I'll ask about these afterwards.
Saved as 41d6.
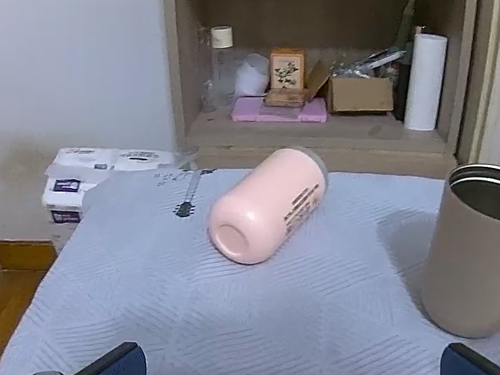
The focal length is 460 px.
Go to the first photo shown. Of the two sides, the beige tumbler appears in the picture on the right.
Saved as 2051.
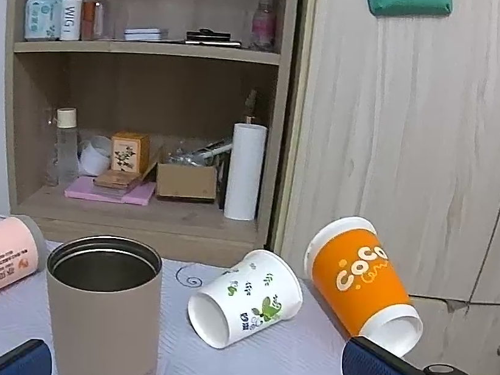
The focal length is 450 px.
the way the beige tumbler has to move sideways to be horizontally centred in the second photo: right.
